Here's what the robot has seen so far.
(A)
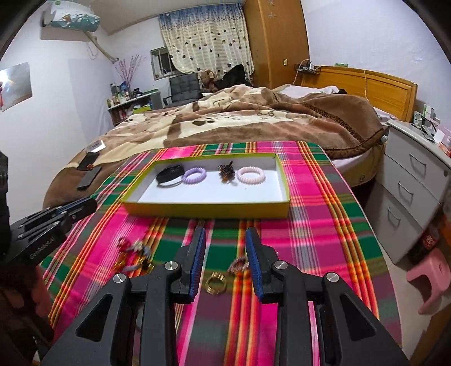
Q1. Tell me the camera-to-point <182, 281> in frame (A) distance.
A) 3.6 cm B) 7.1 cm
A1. B

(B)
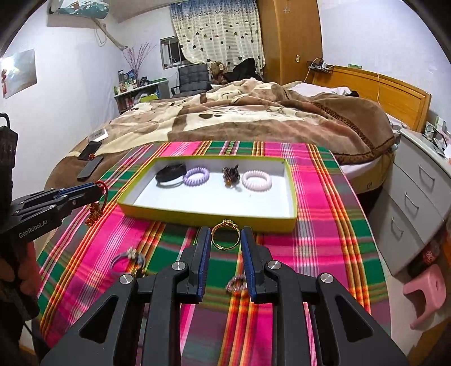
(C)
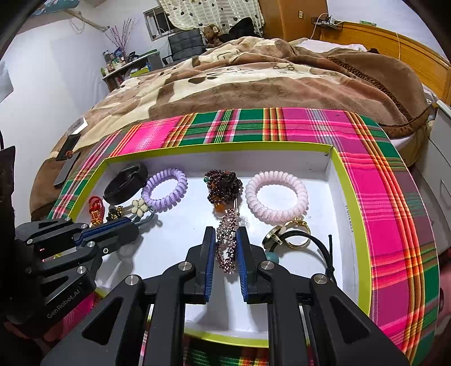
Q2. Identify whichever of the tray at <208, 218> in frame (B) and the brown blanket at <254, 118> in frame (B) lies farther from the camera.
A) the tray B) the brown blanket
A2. B

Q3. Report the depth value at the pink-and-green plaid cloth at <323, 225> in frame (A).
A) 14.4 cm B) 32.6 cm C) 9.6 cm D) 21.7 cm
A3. D

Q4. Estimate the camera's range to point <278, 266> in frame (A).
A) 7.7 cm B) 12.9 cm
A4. A

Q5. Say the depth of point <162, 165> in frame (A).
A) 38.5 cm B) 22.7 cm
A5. A

